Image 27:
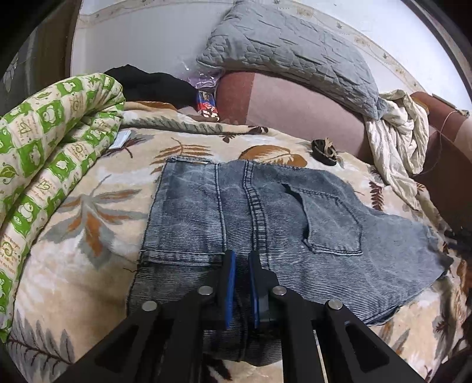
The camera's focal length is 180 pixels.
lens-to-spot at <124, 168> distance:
23.4 centimetres
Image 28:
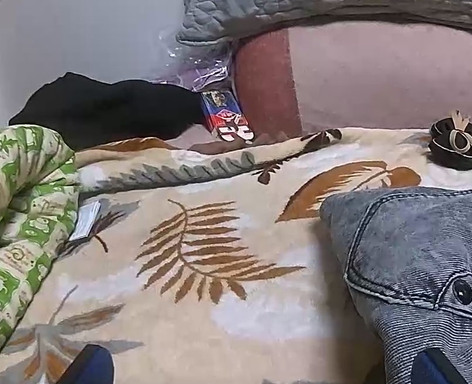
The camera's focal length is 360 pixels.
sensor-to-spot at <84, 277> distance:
32.9 centimetres
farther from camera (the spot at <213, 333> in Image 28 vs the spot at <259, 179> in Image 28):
the spot at <259, 179> in Image 28
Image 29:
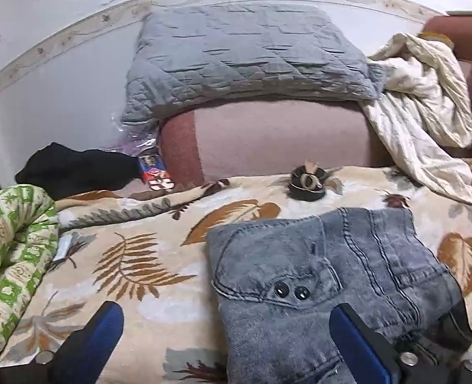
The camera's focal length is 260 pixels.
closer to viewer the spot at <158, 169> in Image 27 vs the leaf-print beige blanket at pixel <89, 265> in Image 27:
the leaf-print beige blanket at pixel <89, 265> in Image 27
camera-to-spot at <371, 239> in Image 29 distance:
26.0 centimetres
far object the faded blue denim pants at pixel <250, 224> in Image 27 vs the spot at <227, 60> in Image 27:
the spot at <227, 60> in Image 27
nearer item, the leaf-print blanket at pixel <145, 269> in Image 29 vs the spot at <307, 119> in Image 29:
the leaf-print blanket at pixel <145, 269> in Image 29
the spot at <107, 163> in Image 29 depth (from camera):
53.7 centimetres
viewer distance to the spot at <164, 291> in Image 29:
29.0 centimetres
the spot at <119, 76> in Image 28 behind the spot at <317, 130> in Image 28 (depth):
30.1 centimetres
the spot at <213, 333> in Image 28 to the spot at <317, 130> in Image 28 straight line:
38.0 centimetres
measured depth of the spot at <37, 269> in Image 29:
30.4 centimetres
